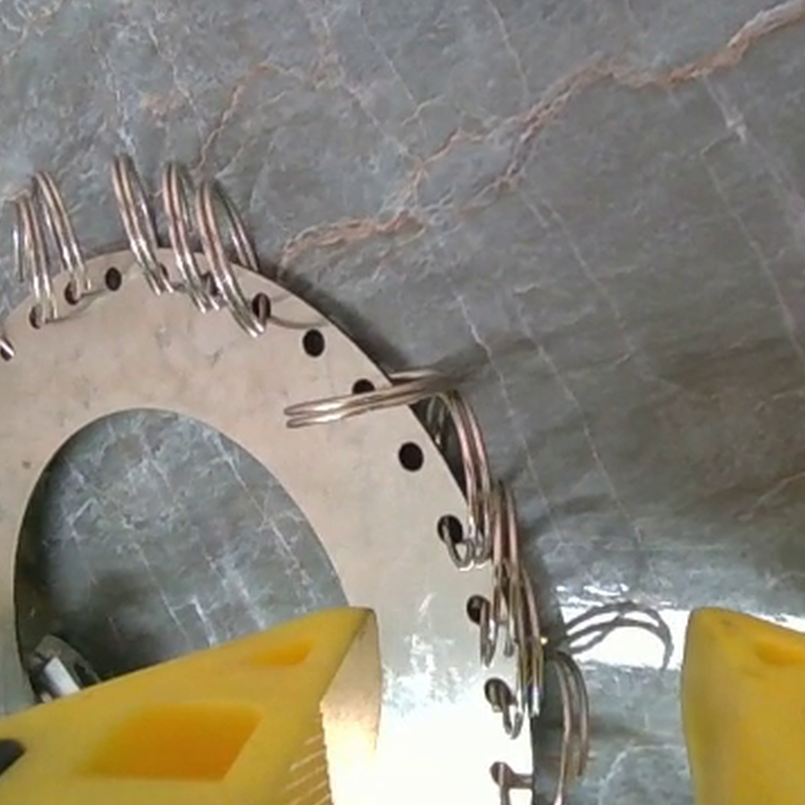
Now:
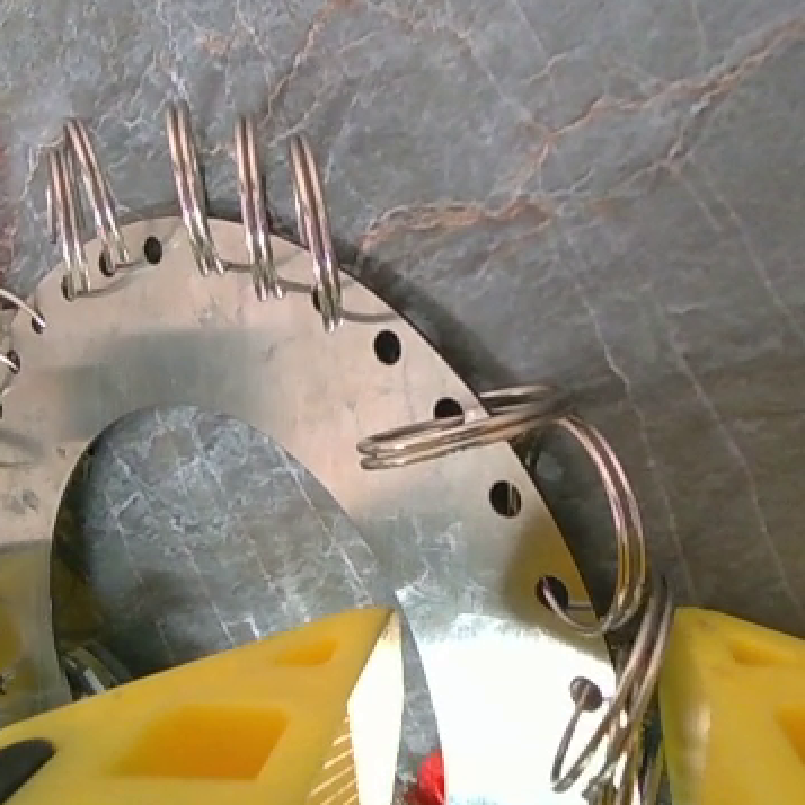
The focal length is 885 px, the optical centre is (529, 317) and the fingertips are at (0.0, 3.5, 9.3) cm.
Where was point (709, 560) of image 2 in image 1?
[558, 485]
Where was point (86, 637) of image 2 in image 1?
[45, 636]
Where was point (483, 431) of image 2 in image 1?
[385, 397]
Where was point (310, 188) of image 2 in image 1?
[231, 218]
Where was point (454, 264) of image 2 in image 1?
[354, 270]
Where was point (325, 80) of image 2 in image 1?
[248, 130]
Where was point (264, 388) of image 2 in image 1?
[212, 388]
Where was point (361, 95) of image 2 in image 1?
[277, 141]
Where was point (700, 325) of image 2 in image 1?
[538, 300]
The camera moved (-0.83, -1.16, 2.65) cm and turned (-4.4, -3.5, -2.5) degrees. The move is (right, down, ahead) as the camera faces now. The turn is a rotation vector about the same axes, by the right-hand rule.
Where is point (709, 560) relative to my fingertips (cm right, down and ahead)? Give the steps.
Same point in image 1: (558, 485)
Lens distortion: small
Without the rotation = (558, 485) rotated by (4.4, 3.5, 2.5) degrees = (606, 418)
Parallax in y = 418 - 560 = -142 px
Pixels from centre = 418 - 317 = 101 px
Depth = (focal length · move down - pixels from centre · move ahead) / parallax = (885 · (-1.16) - 101 · 2.65) / (-142) = (-1026.6 - 267.65) / (-142) = -1294.25 / (-142) = 9.1 cm
Right of the camera = (x - centre x) · depth / focal length = (709 - 529) · 9.1 / 885 = 1.9 cm
Down from the camera = (y - centre y) · depth / focal length = (560 - 317) · 9.1 / 885 = 2.5 cm
From the fingertips = (right, down, depth) - fingertips = (1.9, 2.5, 9.1) - (0.0, 3.5, 9.3) = (1.9, -1.0, -0.2) cm
Between the fingers? yes
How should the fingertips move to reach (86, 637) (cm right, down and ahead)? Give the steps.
Same point in image 1: (45, 636)
Lens distortion: small
Without the rotation = (45, 636) rotated by (4.4, 3.5, 2.5) degrees = (112, 534)
Parallax in y = 534 - 637 = -103 px
Pixels from centre = 534 - 317 = 217 px
Depth = (focal length · move down - pixels from centre · move ahead) / parallax = (885 · (-1.16) - 217 · 2.65) / (-103) = (-1026.6 - 575.05) / (-103) = -1601.65 / (-103) = 15.6 cm
Right of the camera ≈ -8.0 cm
Down from the camera ≈ 5.7 cm
From the fingertips = (right, down, depth) - fingertips = (-8.0, 5.7, 15.6) - (0.0, 3.5, 9.3) = (-8.0, 2.2, 6.3) cm
Between the fingers? no
